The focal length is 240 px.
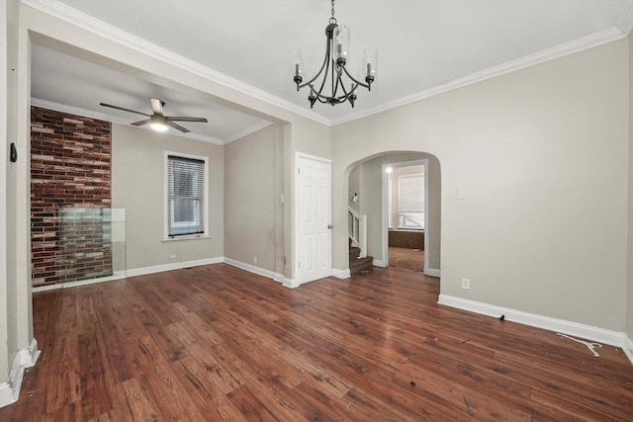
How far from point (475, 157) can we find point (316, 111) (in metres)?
2.50

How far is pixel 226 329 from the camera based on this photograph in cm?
255

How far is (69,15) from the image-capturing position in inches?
80.6

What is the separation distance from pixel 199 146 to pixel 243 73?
306cm

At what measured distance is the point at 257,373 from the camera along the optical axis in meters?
1.86

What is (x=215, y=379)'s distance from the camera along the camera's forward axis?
180cm

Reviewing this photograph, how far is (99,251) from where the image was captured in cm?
423

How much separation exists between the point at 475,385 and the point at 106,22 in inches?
168

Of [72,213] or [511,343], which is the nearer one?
[511,343]

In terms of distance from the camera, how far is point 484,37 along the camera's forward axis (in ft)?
7.68

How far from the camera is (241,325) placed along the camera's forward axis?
2.64 m

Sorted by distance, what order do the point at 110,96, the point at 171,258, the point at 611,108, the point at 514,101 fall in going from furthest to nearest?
the point at 171,258 → the point at 110,96 → the point at 514,101 → the point at 611,108

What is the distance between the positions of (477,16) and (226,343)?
3722 millimetres

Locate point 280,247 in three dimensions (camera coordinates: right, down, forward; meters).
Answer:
(-0.65, 0.66, 4.33)

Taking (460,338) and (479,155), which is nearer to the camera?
(460,338)

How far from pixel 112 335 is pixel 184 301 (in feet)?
3.08

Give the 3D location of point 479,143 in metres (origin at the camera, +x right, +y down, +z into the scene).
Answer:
(1.99, -0.82, 2.94)

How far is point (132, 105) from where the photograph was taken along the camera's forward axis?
154 inches

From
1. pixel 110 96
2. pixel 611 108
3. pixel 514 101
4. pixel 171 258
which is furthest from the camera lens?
pixel 171 258

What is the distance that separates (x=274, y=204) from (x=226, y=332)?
2438 mm

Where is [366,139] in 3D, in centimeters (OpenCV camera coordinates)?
(84, -120, 404)

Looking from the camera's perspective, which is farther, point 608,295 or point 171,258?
point 171,258

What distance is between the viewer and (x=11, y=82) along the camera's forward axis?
169 centimetres
